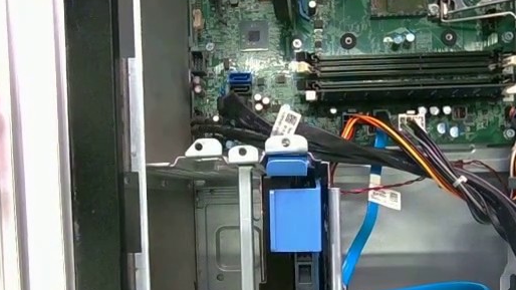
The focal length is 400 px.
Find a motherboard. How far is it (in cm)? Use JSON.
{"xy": [329, 38], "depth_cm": 30.1}
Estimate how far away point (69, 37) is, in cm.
14.9
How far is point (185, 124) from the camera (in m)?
0.279
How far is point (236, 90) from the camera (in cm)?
29.7
